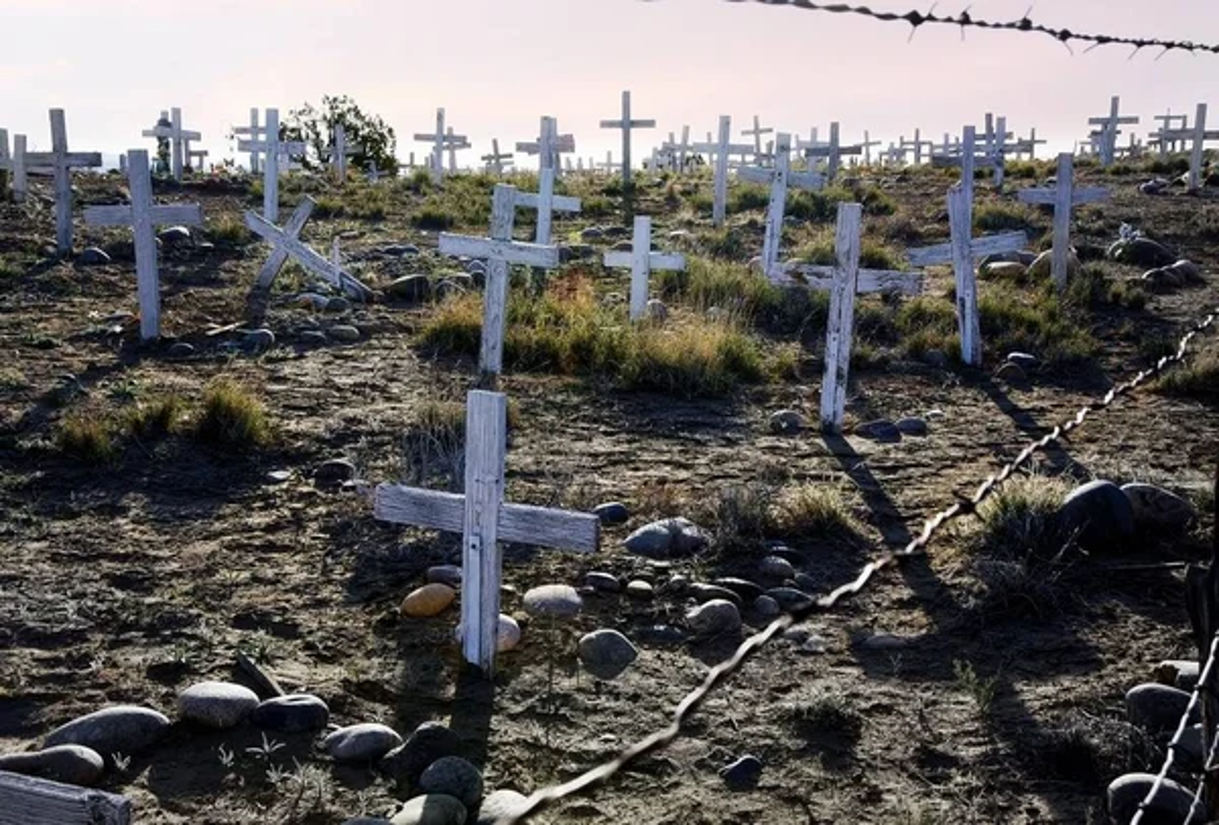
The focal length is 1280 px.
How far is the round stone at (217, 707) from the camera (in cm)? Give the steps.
Edges: (177, 697), (255, 709)
Real size ≈ 27.9 cm
Size in pixels = √((255 − 177)² + (709 − 697)²) = 79 px
Depth = focal length × real size / size in pixels = 1280 × 27.9 / 79 = 452.1 cm
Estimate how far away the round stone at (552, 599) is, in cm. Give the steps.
Edges: (521, 601), (583, 601)
Real size ≈ 26.7 cm
Size in pixels = 583 − 521 = 62 px
Depth = focal length × real size / size in pixels = 1280 × 26.7 / 62 = 551.2 cm
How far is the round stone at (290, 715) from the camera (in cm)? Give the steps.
Edges: (252, 713), (329, 713)
Real size ≈ 27.1 cm
Size in pixels = 329 − 252 = 77 px
Depth = focal length × real size / size in pixels = 1280 × 27.1 / 77 = 450.5 cm
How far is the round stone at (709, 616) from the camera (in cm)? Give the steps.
Edges: (683, 620), (740, 613)
Real size ≈ 24.6 cm
Size in pixels = √((740 − 683)² + (620 − 613)²) = 57 px
Depth = focal length × real size / size in pixels = 1280 × 24.6 / 57 = 552.4 cm
